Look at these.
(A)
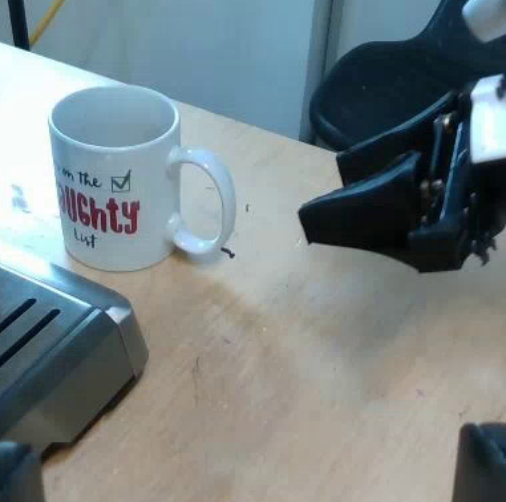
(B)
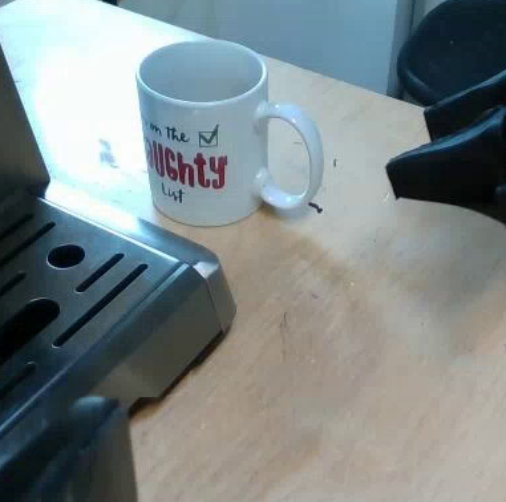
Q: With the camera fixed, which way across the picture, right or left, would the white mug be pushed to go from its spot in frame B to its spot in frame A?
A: left
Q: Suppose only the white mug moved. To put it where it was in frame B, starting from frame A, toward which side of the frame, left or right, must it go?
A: right
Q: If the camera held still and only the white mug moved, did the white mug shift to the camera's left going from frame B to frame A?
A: yes
